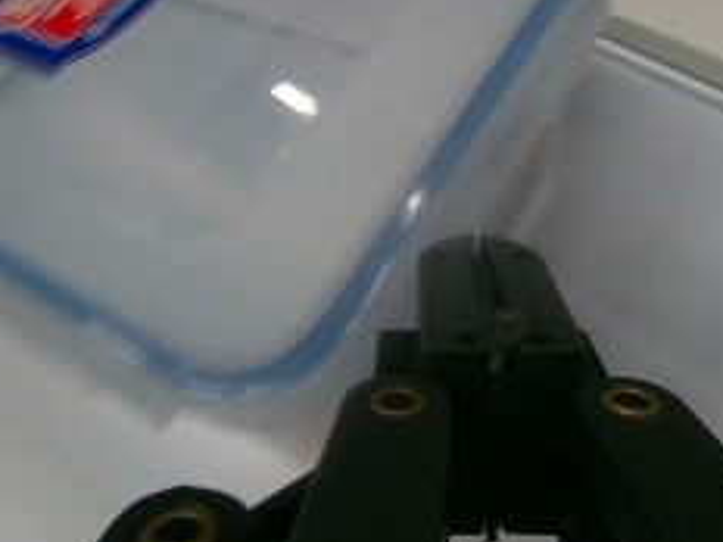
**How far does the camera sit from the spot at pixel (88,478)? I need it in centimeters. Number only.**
16.6

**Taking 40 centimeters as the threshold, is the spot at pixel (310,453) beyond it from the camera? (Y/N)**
N

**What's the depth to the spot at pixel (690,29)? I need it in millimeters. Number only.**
183

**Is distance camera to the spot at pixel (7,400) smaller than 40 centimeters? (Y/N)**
Y

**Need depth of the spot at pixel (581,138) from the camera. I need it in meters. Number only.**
0.185

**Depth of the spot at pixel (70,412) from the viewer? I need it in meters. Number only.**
0.176

